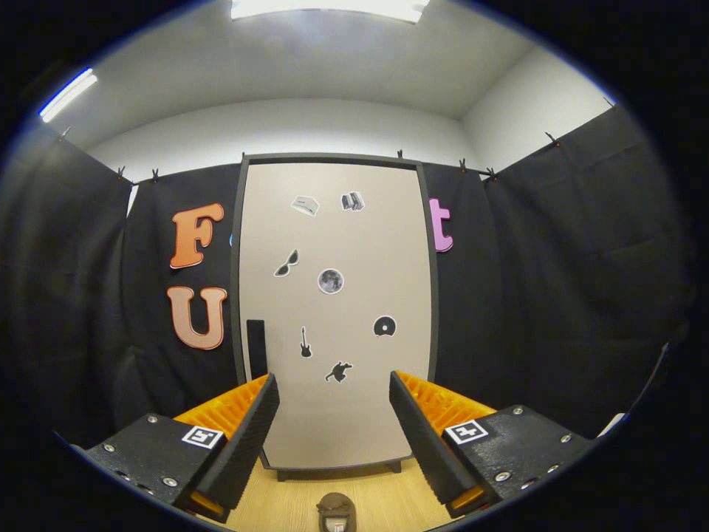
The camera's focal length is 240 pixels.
depth of the shut cabinet located at (334, 310) = 40 centimeters
depth of the cabinet door located at (368, 244) = 42 centimeters
depth of the slim handle located at (256, 349) = 34 centimeters
depth of pixel (422, 156) = 140 centimeters
